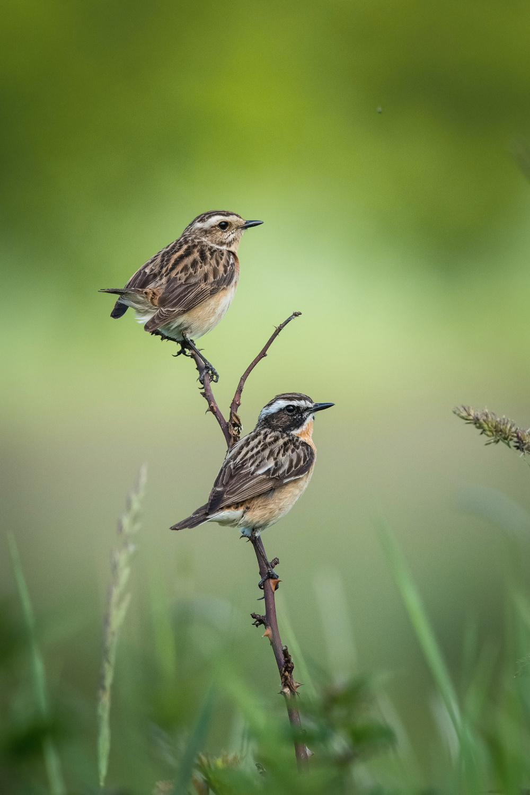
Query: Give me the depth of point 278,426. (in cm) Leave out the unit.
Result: 90.4
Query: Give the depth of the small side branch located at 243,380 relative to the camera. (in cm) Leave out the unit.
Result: 66.9
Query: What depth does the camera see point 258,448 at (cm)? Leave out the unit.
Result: 85.8
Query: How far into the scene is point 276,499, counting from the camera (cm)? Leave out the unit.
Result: 81.4
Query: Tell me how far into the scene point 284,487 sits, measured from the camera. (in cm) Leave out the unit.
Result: 83.8
